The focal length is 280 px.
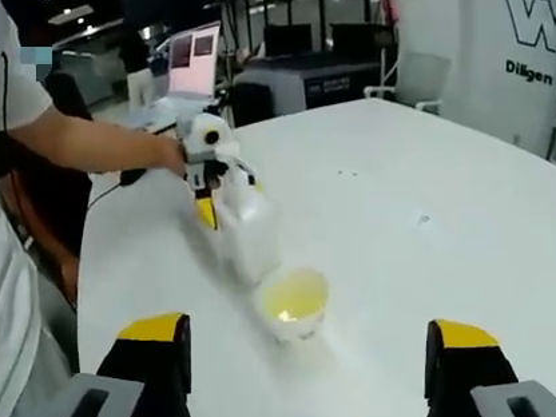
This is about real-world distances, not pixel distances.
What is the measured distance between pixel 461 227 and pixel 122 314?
0.564 metres

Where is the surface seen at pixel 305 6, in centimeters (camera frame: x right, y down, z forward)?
(36.1, -294.0, 332.8)

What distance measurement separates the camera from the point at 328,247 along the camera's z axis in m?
0.428

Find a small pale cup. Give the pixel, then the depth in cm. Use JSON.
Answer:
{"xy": [293, 301], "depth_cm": 27.7}

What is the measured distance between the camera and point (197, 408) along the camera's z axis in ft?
0.782

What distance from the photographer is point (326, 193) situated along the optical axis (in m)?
0.553

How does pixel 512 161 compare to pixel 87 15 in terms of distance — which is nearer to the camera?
pixel 512 161

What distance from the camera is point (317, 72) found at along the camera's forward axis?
1.845 m

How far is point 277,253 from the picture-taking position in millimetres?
379

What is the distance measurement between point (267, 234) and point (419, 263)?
224 millimetres

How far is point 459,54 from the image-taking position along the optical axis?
5.140 ft

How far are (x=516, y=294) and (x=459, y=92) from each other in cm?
205.0

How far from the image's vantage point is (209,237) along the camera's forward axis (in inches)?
18.86

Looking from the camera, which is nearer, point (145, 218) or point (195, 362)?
point (195, 362)

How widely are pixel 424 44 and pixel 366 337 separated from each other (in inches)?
91.61

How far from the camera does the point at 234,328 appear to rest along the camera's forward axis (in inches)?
12.96

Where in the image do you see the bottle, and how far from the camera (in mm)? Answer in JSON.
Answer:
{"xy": [246, 227], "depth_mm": 327}

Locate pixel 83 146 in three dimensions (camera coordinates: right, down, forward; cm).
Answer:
(-33.3, -9.8, 38.9)

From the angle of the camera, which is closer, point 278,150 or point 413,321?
point 413,321
